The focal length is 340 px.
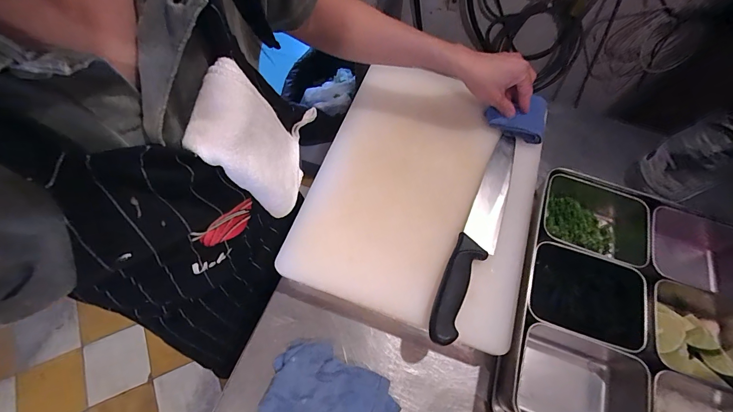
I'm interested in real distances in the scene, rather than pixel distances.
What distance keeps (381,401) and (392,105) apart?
1.394 feet

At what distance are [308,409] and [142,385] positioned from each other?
1.07 meters

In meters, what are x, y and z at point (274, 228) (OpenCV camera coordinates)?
(-0.142, 0.035, 0.517)

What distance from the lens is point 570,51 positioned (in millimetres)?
935

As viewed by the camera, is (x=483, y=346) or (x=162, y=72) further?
(x=483, y=346)

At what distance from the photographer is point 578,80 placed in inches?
37.24

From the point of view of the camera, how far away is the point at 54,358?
3.740 ft

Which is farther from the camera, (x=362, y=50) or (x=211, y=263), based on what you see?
(x=362, y=50)

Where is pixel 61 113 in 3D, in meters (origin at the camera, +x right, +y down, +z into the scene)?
(-0.154, -0.047, 0.170)

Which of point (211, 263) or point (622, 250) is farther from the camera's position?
point (622, 250)

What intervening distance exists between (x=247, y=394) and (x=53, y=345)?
122.5cm

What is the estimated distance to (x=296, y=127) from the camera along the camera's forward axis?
0.34 m

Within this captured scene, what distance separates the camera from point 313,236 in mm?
441

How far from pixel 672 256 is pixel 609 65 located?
26.32 inches

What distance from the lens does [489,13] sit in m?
0.94

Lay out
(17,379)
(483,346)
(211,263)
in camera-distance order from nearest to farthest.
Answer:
(211,263)
(483,346)
(17,379)

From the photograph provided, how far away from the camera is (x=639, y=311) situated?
0.41 meters

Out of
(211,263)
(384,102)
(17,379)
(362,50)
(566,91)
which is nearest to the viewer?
(211,263)

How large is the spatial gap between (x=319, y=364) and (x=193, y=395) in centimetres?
94.8

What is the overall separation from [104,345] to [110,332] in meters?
0.04

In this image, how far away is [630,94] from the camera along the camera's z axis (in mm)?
910

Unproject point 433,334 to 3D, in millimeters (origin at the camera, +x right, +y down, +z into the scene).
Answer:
(76, 145, 378)

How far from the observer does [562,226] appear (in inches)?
19.17
